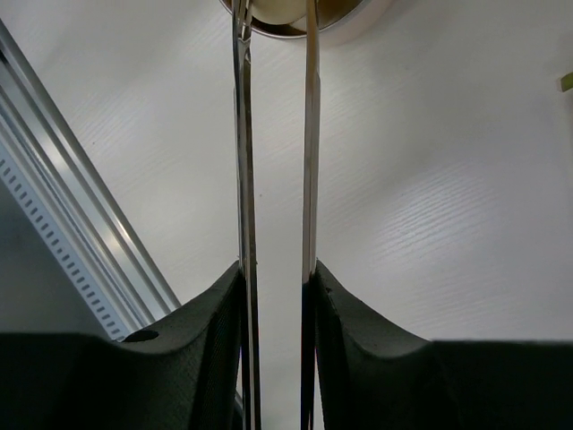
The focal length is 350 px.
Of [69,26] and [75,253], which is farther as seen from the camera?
[75,253]

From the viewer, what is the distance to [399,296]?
29.2 cm

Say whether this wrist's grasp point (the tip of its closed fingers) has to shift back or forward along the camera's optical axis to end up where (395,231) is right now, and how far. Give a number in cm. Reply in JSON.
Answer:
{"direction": "forward", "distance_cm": 12.6}

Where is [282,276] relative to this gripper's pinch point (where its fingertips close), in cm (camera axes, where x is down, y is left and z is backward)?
(3.4, 0.0, -17.8)

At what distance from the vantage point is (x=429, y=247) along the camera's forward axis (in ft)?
0.885

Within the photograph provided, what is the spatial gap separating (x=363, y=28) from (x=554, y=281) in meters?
0.222

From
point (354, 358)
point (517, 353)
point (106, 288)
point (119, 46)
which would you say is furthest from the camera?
point (106, 288)

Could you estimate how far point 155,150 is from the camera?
0.331 metres

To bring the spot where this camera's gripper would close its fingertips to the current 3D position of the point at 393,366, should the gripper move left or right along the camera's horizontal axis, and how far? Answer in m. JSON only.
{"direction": "right", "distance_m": 0.017}

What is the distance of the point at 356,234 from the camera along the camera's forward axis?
287 mm

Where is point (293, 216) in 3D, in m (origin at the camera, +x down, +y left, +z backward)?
(-0.002, -0.006, -0.302)

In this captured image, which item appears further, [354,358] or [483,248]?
[483,248]

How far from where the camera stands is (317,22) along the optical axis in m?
0.199

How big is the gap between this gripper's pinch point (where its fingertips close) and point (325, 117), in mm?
155

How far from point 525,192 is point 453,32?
0.379 feet

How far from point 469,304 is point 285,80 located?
0.225 meters

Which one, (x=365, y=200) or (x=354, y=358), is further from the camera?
(x=365, y=200)

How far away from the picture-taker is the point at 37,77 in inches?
13.94

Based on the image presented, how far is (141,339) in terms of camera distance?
6.9cm

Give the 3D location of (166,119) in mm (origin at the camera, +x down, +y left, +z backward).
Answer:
(-89, 108, -315)

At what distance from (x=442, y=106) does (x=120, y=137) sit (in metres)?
0.287

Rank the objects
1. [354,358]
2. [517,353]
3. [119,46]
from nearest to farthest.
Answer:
[517,353] < [354,358] < [119,46]

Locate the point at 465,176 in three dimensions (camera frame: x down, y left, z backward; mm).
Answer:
(-30, -126, -245)

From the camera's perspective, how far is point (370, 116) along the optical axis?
0.835ft

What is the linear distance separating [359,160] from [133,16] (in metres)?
0.225

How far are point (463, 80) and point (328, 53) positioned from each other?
9.3cm

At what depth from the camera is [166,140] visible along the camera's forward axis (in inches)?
12.68
